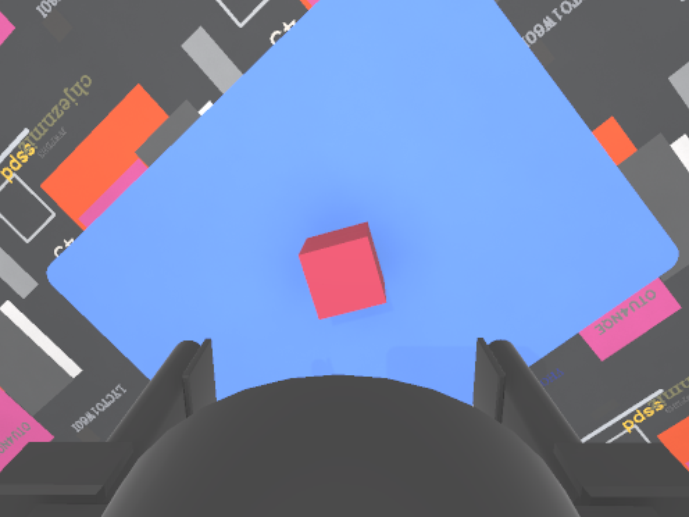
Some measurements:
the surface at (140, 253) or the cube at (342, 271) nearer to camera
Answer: cube at (342, 271)
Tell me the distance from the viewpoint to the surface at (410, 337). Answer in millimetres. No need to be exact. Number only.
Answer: 288
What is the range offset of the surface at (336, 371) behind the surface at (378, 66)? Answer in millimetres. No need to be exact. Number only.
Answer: 47
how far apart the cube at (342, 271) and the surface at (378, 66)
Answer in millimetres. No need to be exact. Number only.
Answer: 104
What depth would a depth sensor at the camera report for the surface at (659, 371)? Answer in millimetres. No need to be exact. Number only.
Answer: 288
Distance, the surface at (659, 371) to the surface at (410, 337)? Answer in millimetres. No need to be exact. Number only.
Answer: 142
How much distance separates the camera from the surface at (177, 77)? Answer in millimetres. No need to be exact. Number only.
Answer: 255
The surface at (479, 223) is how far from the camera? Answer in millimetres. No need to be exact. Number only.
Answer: 269
